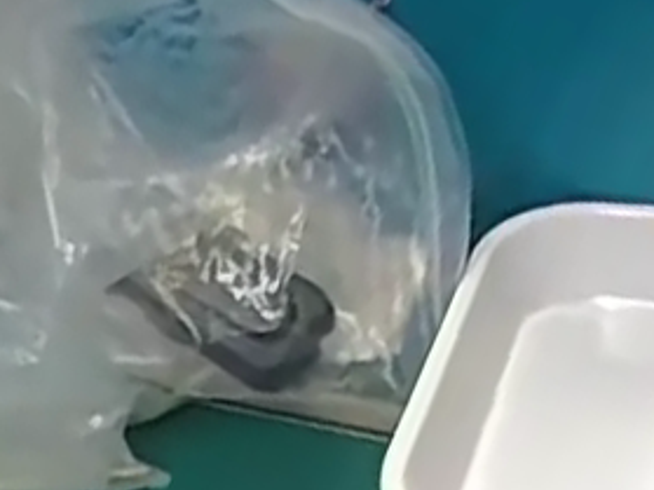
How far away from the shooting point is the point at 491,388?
65.0 cm

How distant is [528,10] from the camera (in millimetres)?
748

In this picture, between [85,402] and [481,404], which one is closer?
[85,402]

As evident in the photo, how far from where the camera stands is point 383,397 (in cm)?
61.4

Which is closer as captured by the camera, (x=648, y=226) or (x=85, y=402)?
(x=85, y=402)

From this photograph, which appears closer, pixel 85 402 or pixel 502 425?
pixel 85 402

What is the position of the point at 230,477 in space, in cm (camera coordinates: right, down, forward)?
(-3.9, 9.6, 58.7)

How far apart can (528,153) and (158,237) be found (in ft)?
1.10

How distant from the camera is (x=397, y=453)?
50.9 centimetres

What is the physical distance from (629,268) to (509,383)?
0.07m

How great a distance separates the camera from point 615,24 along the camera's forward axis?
2.396 feet

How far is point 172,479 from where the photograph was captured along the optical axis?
58.6 centimetres

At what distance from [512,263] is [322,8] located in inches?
6.76

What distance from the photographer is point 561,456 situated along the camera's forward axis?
0.66 metres

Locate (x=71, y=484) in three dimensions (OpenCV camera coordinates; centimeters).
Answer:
(-10.4, 9.7, 57.7)

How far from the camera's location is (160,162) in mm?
642

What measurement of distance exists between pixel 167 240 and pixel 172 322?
4.0 cm

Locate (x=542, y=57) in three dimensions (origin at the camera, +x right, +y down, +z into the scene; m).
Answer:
(0.115, -0.100, 0.780)

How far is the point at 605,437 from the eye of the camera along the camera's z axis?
2.188 ft

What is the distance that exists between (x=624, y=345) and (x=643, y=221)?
0.205ft

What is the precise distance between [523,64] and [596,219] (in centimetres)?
18.1
